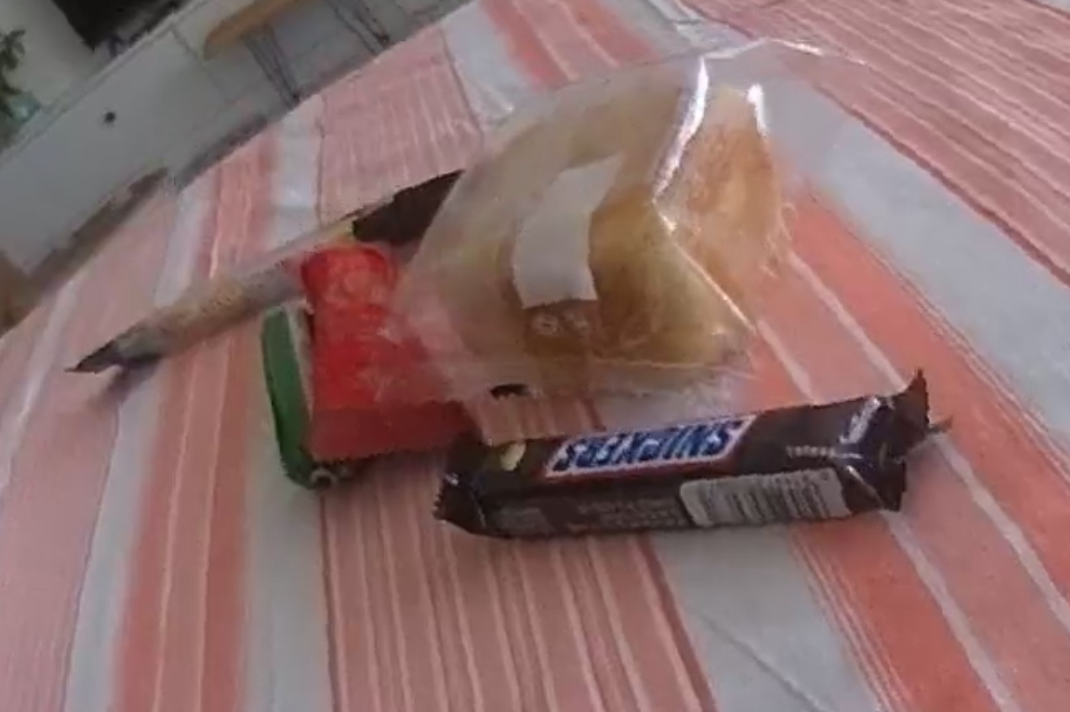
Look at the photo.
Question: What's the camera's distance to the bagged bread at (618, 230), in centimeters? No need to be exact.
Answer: 21 cm

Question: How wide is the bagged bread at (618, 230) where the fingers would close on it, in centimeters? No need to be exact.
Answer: 9 cm

